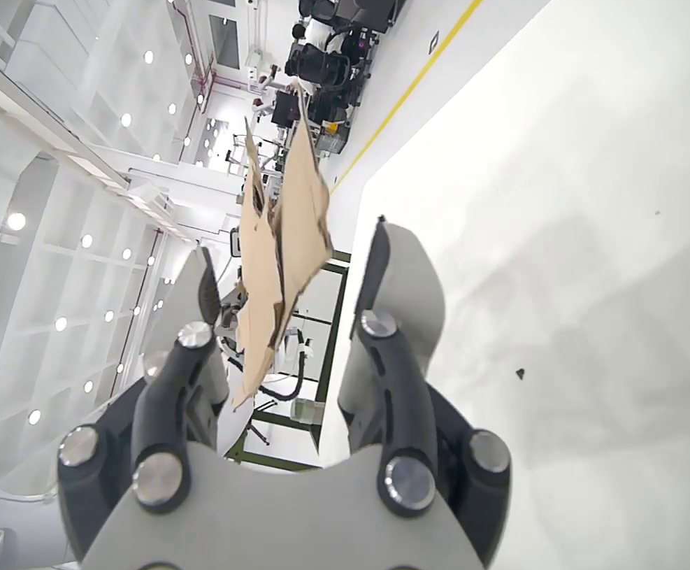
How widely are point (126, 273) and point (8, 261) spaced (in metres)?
2.35

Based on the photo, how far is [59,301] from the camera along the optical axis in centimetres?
445.2

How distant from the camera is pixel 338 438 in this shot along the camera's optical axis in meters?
0.60

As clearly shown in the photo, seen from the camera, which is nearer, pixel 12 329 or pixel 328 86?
pixel 328 86

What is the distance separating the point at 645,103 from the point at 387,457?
0.26 m

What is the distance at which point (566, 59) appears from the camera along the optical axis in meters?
0.26

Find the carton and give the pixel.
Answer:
[287, 209]

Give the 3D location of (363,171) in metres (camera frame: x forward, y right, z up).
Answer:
(3.109, 0.156, 1.073)

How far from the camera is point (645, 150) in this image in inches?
7.73

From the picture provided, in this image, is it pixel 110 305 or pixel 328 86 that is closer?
pixel 328 86

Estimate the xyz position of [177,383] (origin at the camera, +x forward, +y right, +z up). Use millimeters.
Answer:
(73, -38, -23)

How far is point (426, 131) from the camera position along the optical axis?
49.8 centimetres

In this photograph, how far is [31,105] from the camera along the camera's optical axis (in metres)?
2.87

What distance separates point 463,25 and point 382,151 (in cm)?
107.2

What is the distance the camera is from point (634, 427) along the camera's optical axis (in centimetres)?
18.4

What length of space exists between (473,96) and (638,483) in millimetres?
382

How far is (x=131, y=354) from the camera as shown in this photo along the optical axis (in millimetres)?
6417

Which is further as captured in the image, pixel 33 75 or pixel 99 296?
pixel 99 296
